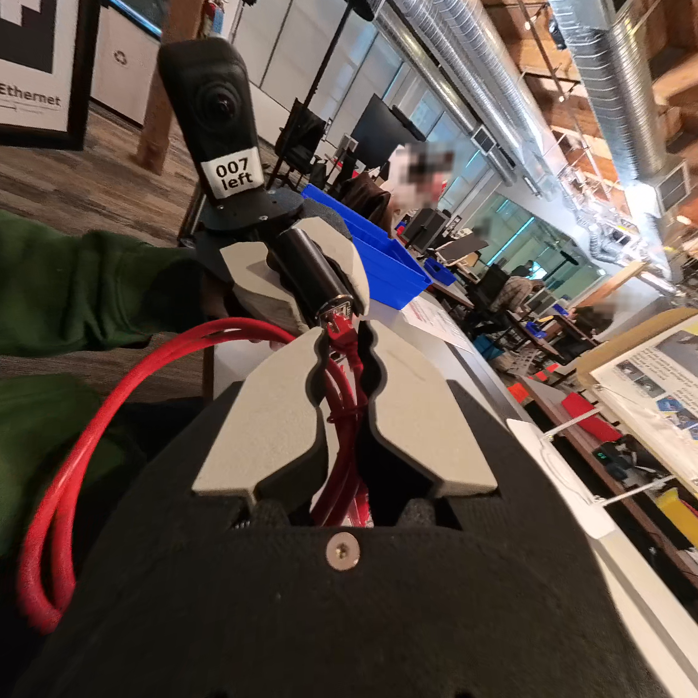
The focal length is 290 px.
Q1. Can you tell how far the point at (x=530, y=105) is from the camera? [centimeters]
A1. 450.1 cm

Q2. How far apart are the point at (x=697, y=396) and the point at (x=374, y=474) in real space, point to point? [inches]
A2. 29.0 in

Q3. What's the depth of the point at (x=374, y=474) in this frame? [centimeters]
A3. 7.3 cm

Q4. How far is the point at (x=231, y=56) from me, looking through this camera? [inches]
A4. 6.2 in

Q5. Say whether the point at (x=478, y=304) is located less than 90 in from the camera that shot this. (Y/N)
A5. N

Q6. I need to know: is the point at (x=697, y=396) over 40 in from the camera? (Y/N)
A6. N

